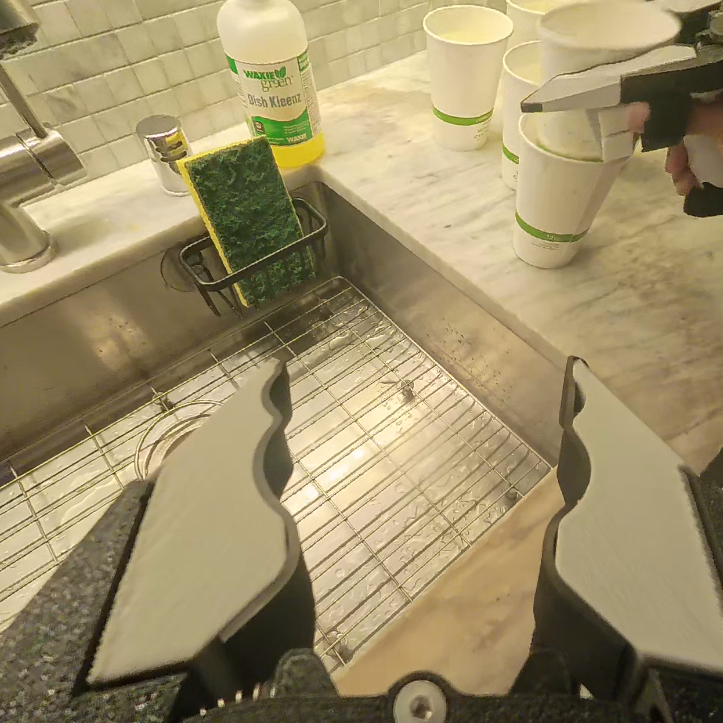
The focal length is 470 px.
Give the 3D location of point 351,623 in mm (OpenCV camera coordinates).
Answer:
(-6, 248, 421)

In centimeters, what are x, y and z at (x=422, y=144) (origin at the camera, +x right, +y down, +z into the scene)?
(7.9, -24.8, 57.2)

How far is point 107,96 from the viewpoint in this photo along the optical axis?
1.767 feet

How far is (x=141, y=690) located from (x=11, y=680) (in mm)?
16

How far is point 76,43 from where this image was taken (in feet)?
1.650

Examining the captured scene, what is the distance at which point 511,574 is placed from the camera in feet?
0.893

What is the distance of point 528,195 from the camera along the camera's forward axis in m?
0.391

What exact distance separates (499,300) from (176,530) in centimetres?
37.8

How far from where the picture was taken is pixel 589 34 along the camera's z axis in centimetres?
31.8

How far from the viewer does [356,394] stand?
1.898 ft

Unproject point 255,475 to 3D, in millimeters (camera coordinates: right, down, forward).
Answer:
(-19, 23, 92)

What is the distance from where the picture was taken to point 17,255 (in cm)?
48.3

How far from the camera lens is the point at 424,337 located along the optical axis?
0.580m

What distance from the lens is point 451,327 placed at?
51.3 centimetres
